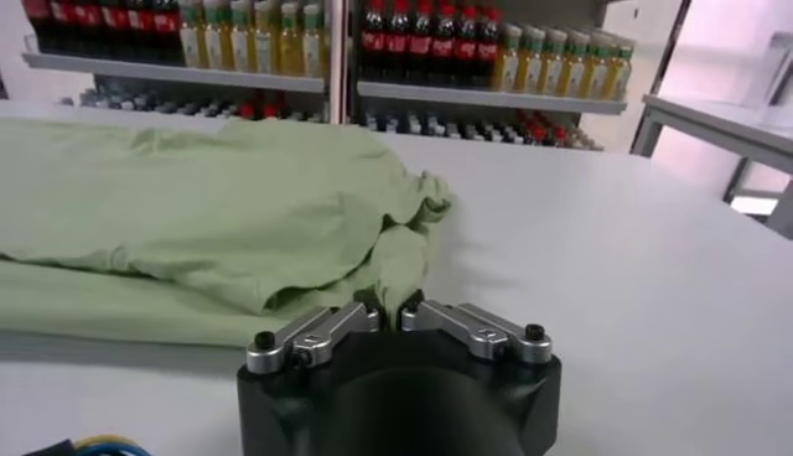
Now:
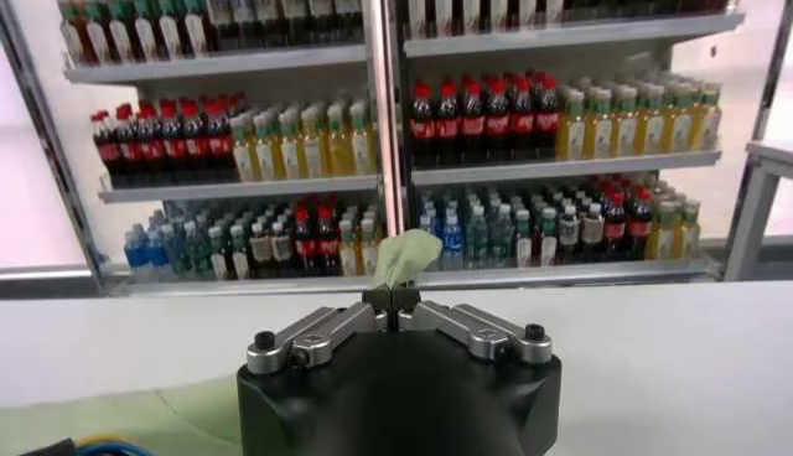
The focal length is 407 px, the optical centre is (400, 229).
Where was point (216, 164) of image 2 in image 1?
[160, 42]
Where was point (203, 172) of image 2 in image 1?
[145, 50]
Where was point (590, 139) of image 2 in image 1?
[521, 74]
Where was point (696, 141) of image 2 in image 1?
[609, 92]
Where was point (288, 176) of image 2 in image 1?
[236, 67]
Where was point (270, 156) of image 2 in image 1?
[219, 44]
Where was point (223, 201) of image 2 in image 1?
[164, 87]
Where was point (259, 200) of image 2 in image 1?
[203, 90]
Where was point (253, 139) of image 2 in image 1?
[202, 23]
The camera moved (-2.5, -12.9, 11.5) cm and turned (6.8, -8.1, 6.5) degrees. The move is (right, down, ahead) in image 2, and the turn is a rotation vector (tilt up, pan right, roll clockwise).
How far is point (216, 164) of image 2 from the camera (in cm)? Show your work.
In image 1: (160, 42)
Lens distortion: small
With the camera's turn undone = (160, 42) rotated by (-6.8, 8.1, -6.5) degrees = (225, 130)
Disparity in y = 130 - 164 = -34 px
Pixels from centre = 130 - 229 = -99 px
Depth = (focal length * move down - pixels from centre * move ahead) / disparity = (407 * (-12.9) - (-99) * 11.5) / (-34) = (-5250.3 - (-1138.5)) / (-34) = -4111.8 / (-34) = 120.9 cm
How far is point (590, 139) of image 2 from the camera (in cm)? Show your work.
In image 1: (521, 74)
Lens distortion: small
With the camera's turn undone = (521, 74) rotated by (-6.8, 8.1, -6.5) degrees = (564, 105)
Disparity in y = 105 - 139 = -34 px
Pixels from centre = 105 - 229 = -124 px
Depth = (focal length * move down - pixels from centre * move ahead) / disparity = (407 * (-12.9) - (-124) * 11.5) / (-34) = (-5250.3 - (-1426)) / (-34) = -3824.3 / (-34) = 112.5 cm
